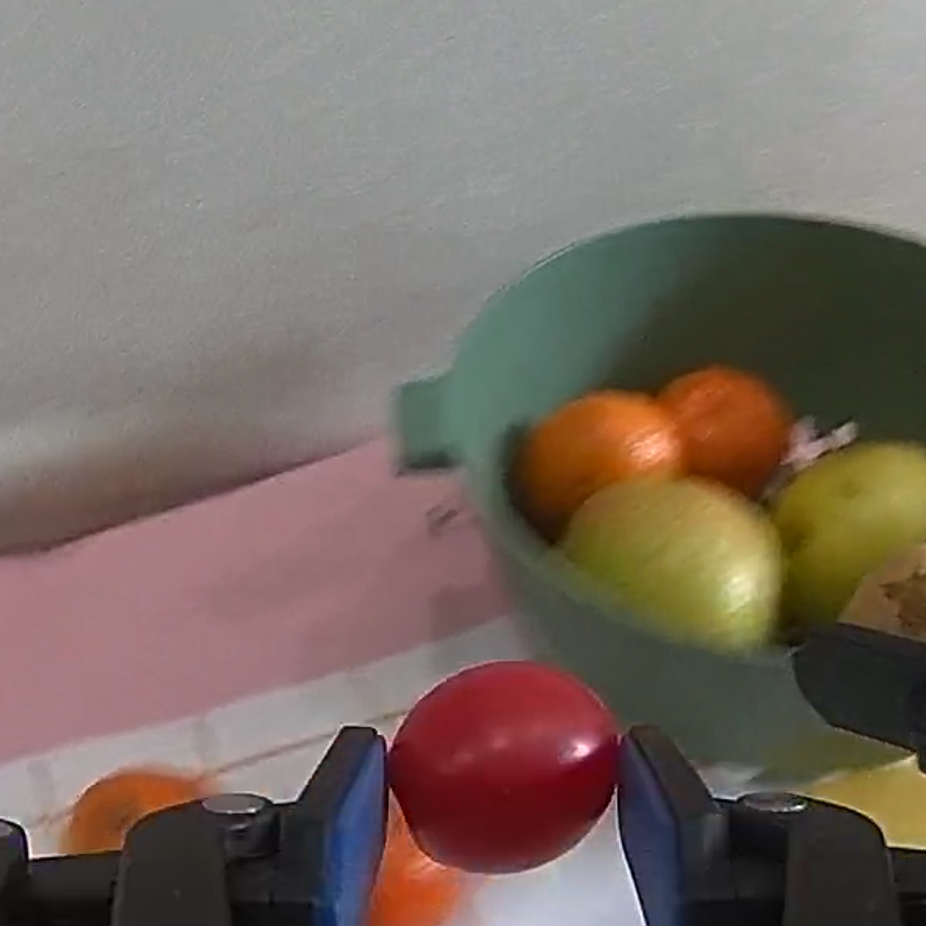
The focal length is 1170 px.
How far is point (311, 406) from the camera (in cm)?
42.8
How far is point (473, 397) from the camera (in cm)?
33.1
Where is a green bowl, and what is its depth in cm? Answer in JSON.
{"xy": [887, 332], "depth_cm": 38.7}
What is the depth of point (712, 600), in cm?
28.9
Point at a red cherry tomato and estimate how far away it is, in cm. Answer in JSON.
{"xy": [505, 763], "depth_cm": 14.1}
